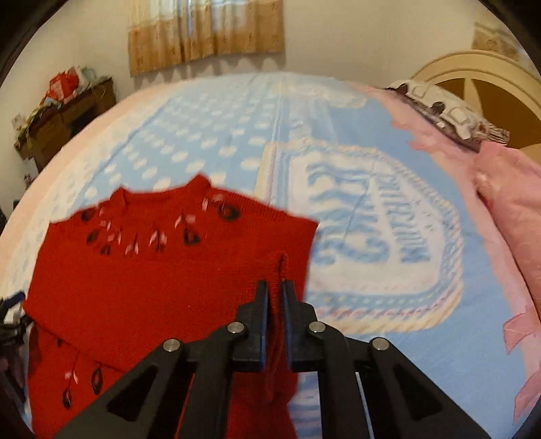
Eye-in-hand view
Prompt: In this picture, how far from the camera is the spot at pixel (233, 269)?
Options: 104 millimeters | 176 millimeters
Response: 176 millimeters

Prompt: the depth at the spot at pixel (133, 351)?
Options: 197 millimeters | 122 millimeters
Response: 122 millimeters

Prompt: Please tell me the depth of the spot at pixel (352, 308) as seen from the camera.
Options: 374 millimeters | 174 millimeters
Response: 174 millimeters

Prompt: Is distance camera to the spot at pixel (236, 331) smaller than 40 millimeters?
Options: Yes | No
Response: No

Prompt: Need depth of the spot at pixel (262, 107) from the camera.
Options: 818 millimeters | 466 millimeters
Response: 466 millimeters

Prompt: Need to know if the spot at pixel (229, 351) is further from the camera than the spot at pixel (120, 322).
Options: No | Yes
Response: No

